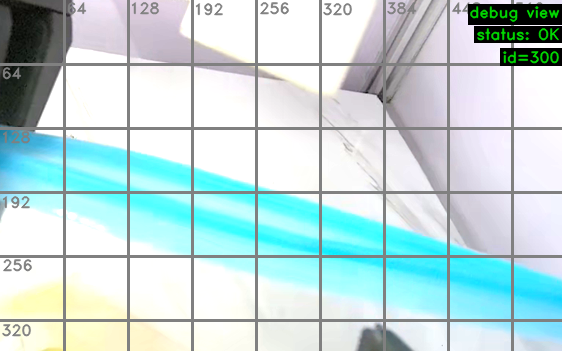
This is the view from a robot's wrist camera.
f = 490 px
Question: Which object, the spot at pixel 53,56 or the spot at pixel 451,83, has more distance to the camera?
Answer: The spot at pixel 451,83.

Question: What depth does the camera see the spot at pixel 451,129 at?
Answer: 69.1 centimeters.

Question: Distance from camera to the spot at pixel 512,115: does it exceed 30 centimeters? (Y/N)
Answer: Y.

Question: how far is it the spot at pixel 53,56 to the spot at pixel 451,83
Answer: 64.0 centimeters.

